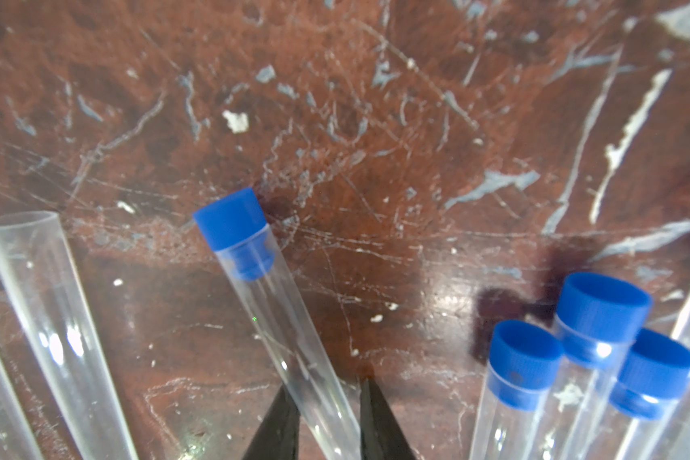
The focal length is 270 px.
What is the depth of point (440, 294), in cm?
8.0
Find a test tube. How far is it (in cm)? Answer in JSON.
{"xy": [261, 272], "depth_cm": 7.7}
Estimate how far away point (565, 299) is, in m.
0.07
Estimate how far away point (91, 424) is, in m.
0.11
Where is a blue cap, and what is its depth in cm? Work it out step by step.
Location: (525, 351)
Opposite edges: (508, 405), (533, 325)
Size in pixels = sqrt((533 - 508)^2 + (405 - 325)^2) = 84 px
True size ≈ 2.2 cm
Depth = focal length * true size / size in pixels = 270 * 2.2 / 84 = 7.1 cm
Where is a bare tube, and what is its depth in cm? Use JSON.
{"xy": [12, 459], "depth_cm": 12.9}
